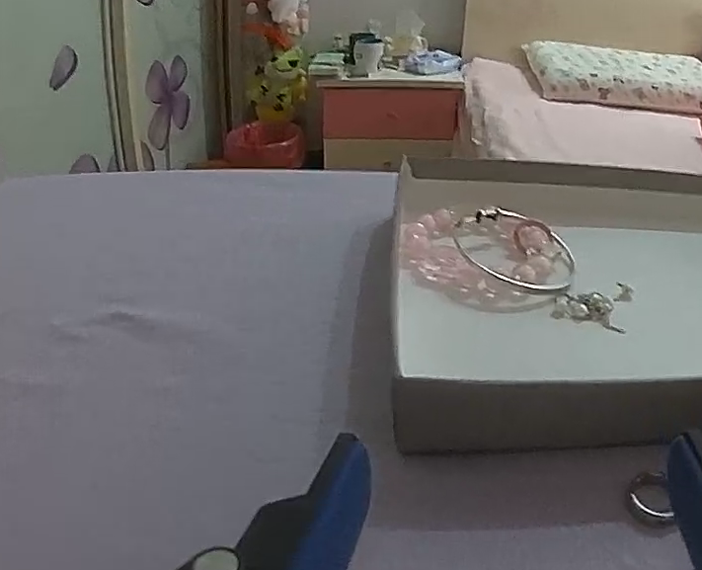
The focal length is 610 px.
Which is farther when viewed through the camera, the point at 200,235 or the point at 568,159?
the point at 568,159

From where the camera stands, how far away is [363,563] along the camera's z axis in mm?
174

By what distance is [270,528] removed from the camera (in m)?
0.088

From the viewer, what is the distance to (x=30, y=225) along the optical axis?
39.1 centimetres

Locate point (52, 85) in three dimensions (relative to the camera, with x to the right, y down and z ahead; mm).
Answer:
(-648, -400, 1113)

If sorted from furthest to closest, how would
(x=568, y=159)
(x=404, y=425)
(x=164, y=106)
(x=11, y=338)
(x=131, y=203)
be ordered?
(x=164, y=106), (x=568, y=159), (x=131, y=203), (x=11, y=338), (x=404, y=425)

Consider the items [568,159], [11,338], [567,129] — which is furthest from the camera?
[567,129]

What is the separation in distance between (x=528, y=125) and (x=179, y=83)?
106.1 centimetres

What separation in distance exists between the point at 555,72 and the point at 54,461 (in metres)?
1.761

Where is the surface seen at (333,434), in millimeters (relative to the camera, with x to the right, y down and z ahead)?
(-8, 55, 222)

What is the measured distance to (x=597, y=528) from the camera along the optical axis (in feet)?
0.572

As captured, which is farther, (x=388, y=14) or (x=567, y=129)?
(x=388, y=14)

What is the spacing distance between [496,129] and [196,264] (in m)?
1.279

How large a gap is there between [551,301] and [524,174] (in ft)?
0.360

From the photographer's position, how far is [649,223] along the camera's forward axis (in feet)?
1.165

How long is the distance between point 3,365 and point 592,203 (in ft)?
1.156

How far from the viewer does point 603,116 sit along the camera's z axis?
1.562 meters

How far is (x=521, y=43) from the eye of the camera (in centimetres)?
199.3

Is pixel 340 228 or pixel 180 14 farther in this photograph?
pixel 180 14

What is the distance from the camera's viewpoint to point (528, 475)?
197 millimetres

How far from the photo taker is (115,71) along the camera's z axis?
4.473ft

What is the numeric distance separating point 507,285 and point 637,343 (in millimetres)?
70

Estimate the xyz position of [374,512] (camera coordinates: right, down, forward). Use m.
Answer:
(0.005, 0.074, 0.190)
